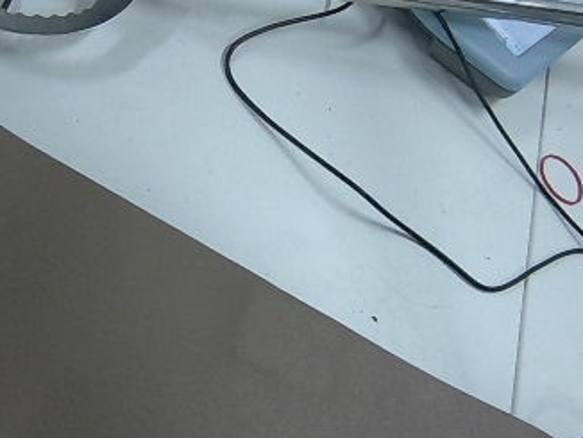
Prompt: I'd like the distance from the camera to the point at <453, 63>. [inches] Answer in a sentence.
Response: Measured from the camera, the point at <453, 63> is 24.0 in away.

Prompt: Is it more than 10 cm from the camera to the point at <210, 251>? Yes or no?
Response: Yes.

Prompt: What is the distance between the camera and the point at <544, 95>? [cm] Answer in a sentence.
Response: In this image, the depth of the point at <544, 95> is roughly 66.4 cm.

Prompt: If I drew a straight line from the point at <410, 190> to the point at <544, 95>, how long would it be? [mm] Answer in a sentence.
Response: The distance separating the point at <410, 190> and the point at <544, 95> is roughly 195 mm.

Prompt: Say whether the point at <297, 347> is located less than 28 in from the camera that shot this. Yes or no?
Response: Yes.

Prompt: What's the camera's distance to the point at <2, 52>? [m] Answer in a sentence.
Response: The camera is separated from the point at <2, 52> by 0.429 m.

